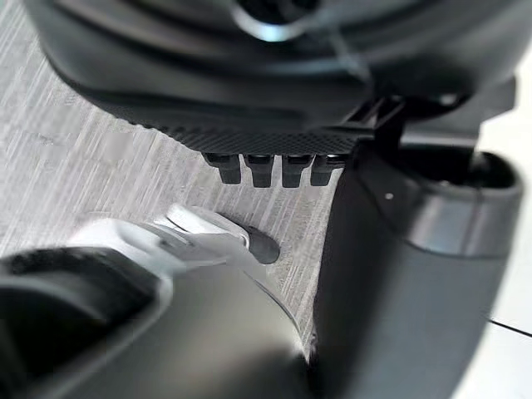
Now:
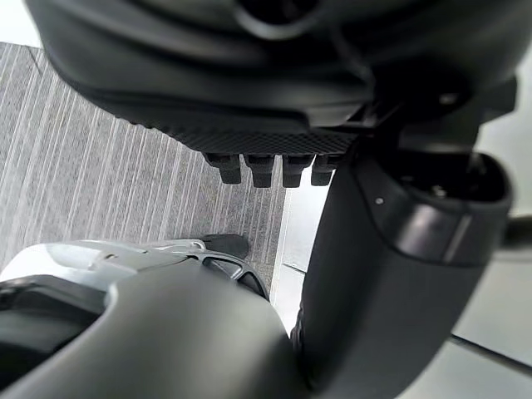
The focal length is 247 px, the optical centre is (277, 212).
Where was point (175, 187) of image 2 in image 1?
hidden
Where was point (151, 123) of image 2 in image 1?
on the gripper
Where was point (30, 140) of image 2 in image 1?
hidden
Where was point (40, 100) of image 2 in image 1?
hidden
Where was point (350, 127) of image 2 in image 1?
on the gripper
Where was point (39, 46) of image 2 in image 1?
hidden
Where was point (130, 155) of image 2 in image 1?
hidden
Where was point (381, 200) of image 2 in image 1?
on the gripper
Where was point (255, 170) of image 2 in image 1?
on the gripper
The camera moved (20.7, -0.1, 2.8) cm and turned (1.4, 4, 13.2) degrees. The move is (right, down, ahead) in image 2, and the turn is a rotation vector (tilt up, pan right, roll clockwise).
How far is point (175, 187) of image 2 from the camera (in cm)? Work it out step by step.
In image 1: hidden, so can't triangulate
Depth by eye: about 59.9 cm
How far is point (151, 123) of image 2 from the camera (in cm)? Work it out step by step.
In image 1: it moves with the camera, so can't triangulate
Depth by eye: about 6.1 cm
